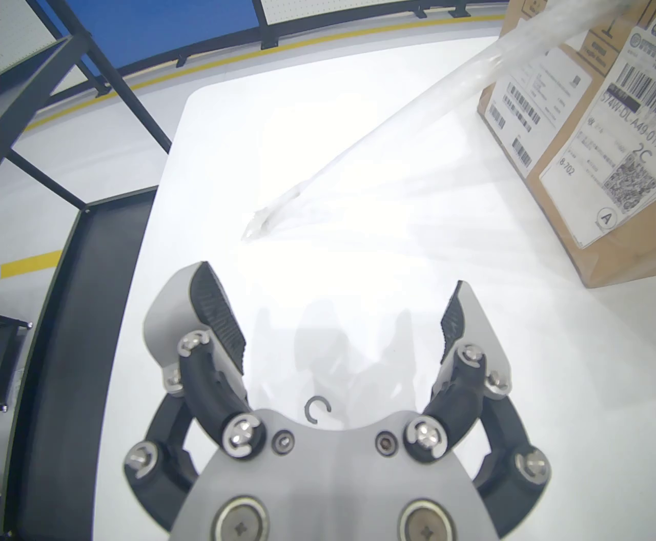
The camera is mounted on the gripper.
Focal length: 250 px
depth to point (472, 378): 2.9 in
depth to point (428, 177): 9.9 in
depth to point (372, 354): 7.4 in
depth to point (420, 279): 8.1 in
